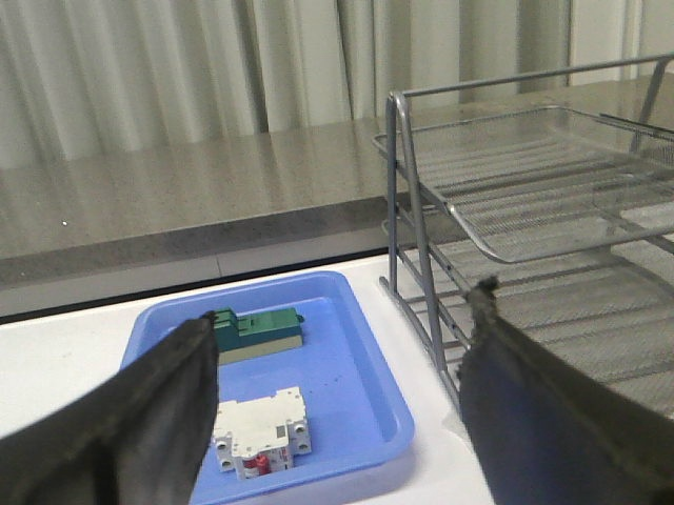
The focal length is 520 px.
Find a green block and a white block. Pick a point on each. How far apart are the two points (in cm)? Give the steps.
Green block: at (259, 331), depth ~ 56.0 cm
White block: at (263, 431), depth ~ 41.4 cm
Gap in the image plane ~ 5.7 cm
Depth gap = 56.0 - 41.4 = 14.6 cm
Distance = sqrt(gap in the image plane**2 + depth gap**2) = sqrt(5.7**2 + 14.6**2) = 15.7 cm
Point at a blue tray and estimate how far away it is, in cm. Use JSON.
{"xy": [362, 363], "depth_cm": 51.6}
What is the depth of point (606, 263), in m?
0.621
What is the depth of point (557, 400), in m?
0.078
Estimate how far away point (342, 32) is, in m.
1.246
